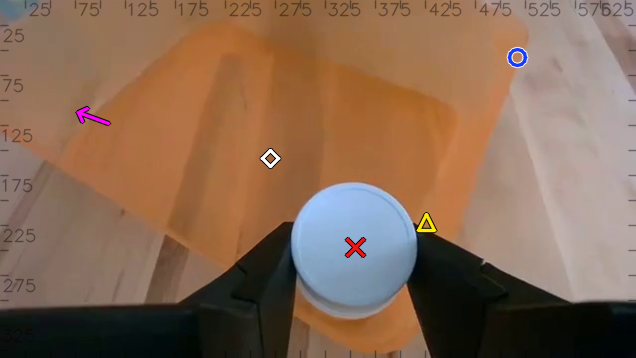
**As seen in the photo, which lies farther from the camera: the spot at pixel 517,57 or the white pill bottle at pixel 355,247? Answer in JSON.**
{"result": "spot at pixel 517,57"}

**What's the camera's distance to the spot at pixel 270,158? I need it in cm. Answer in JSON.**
{"result_cm": 20.8}

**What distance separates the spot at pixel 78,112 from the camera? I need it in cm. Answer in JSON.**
{"result_cm": 22.1}

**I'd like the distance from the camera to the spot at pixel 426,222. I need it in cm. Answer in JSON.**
{"result_cm": 18.5}

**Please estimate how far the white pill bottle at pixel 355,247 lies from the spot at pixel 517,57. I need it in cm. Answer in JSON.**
{"result_cm": 13.6}

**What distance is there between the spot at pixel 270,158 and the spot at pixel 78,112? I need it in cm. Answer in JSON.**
{"result_cm": 14.1}

